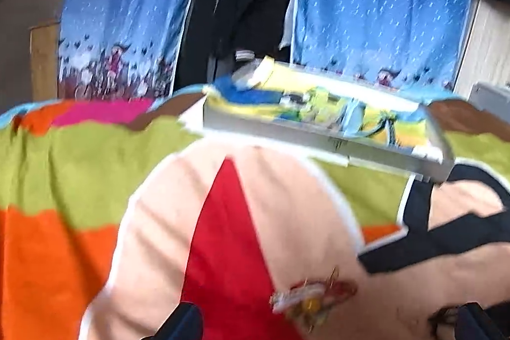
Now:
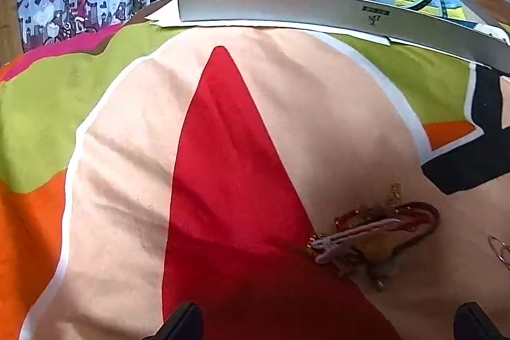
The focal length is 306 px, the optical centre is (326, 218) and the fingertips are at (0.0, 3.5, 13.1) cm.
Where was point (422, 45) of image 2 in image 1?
[372, 165]
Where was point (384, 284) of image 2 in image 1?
[313, 329]
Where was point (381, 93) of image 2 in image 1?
[333, 205]
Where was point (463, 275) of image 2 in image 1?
[372, 331]
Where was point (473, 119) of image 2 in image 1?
[403, 222]
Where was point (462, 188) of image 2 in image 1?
[383, 271]
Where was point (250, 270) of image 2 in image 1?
[233, 311]
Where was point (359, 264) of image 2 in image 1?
[300, 314]
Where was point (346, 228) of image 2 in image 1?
[296, 292]
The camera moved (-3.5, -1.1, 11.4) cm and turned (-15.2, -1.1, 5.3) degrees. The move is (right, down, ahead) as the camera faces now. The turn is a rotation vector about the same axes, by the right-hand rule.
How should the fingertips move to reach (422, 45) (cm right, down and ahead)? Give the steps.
Match in image 1: (372, 165)
Lens distortion: too large to triangulate
Depth by eye ≈ 25.2 cm
Right of the camera ≈ 9.3 cm
Down from the camera ≈ -16.7 cm
Offset = (right, down, depth) − fingertips = (9.3, -16.7, 25.2) − (0.0, 3.5, 13.1) = (9.3, -20.2, 12.1) cm
Would closing now pinch that exact spot? no
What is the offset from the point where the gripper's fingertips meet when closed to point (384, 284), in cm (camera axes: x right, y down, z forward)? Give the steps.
Match in image 1: (313, 329)
Lens distortion: small
Corrected for the turn = (313, 329) rotated by (15.2, 1.1, -5.3) degrees = (326, 244)
Shift in x = 326 − 384 = -58 px
Pixels from centre = 326 − 326 = 0 px
Depth = (focal length × move right − pixels from centre × move ahead) / shift = (306 × (-3.5) − 0 × 11.4) / (-58) = (-1071 − 0) / (-58) = -1071 / (-58) = 18.5 cm
Right of the camera ≈ 3.6 cm
Down from the camera ≈ 4.1 cm
Offset = (right, down, depth) − fingertips = (3.6, 4.1, 18.5) − (0.0, 3.5, 13.1) = (3.6, 0.6, 5.4) cm
Would closing now pinch that exact spot? no
